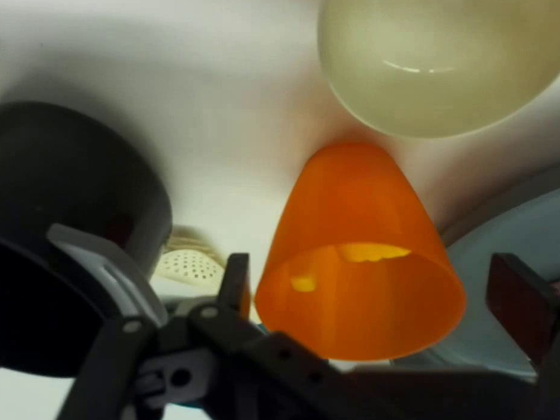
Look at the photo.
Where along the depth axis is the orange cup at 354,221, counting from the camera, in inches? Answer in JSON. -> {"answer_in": 6.3}
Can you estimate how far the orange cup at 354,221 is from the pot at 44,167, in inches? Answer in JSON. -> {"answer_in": 4.7}
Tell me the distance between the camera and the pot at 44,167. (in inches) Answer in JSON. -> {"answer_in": 6.7}
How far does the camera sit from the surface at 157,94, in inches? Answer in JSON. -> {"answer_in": 8.0}
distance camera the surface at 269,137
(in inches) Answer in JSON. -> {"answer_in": 8.4}
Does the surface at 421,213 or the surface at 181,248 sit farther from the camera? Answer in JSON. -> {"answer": "surface at 181,248"}
